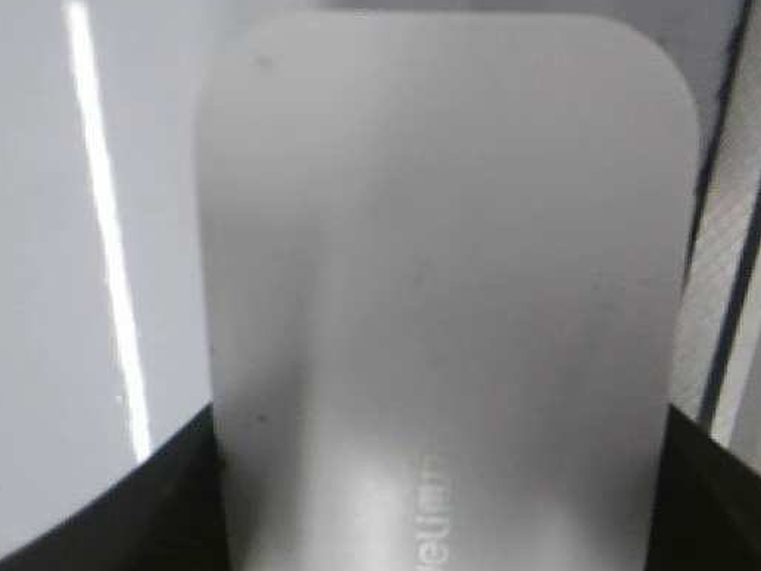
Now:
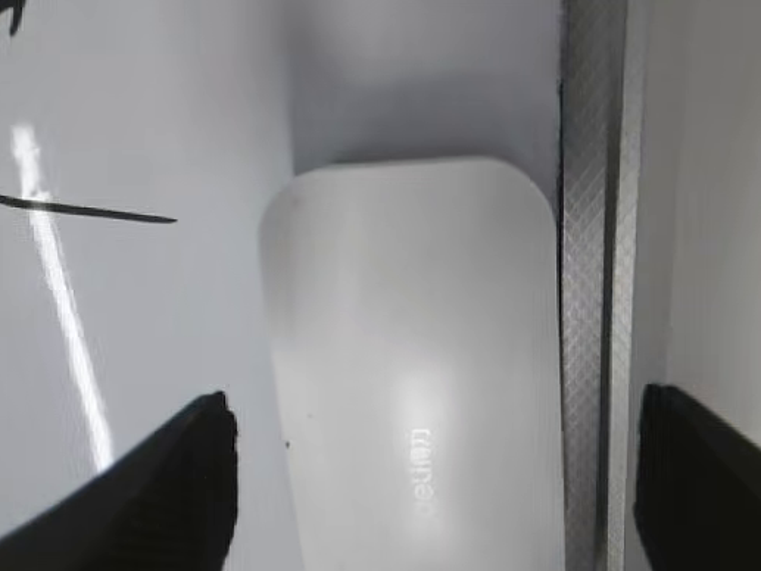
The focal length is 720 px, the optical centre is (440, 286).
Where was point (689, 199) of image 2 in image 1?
out of view
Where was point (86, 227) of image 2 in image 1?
out of view
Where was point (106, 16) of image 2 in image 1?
out of view
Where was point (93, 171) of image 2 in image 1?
out of view
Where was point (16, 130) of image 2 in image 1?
out of view
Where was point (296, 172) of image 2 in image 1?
out of view
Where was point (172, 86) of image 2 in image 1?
out of view
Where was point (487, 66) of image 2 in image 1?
out of view
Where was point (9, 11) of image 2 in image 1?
out of view
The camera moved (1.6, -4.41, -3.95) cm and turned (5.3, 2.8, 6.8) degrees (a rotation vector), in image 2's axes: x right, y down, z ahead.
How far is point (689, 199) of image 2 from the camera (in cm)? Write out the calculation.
Match in image 1: out of view, so can't triangulate
Depth by eye: about 17.1 cm
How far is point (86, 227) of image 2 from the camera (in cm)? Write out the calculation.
Match in image 1: out of view, so can't triangulate
Depth by eye: about 18.5 cm
